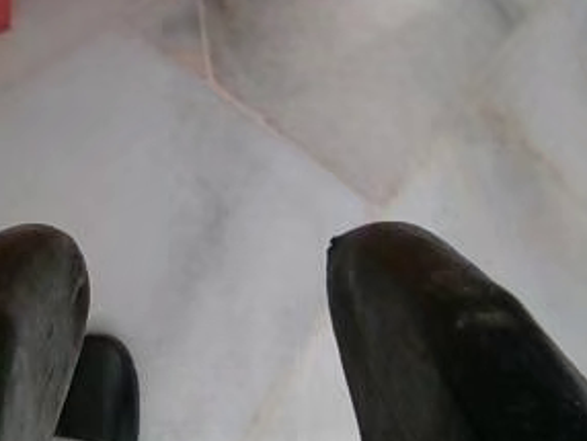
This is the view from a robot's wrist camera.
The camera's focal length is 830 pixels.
Operator: what is distance of pixel (440, 286) to the camera
Measure in inches. Roughly is fine. Tell me briefly.
Robot: About 3 inches.
Operator: what is distance of pixel (386, 56) to the camera
Measure in inches. Roughly is fine. Tell me briefly.
Robot: About 27 inches.
Operator: what is distance of pixel (3, 245) to the camera
Measure in inches. Roughly is fine. Tell me briefly.
Robot: About 4 inches.
Operator: what is distance of pixel (438, 218) to the camera
Measure in inches. Roughly is fine. Tell me briefly.
Robot: About 27 inches.
